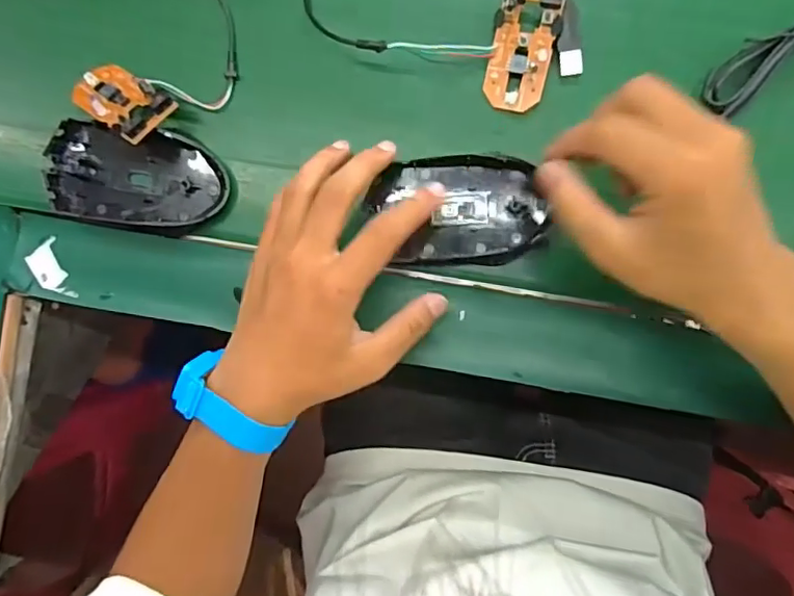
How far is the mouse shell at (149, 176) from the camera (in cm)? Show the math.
Opposite edges: (45, 165), (231, 188)
True span ≈ 11.6 cm
Span in the image = sqrt((231 - 45)^2 + (188 - 165)^2) = 187 px
Focal length ≈ 580 px
Distance = focal length * true span / span in the image = 580 * 11.6 / 187 = 36.0 cm
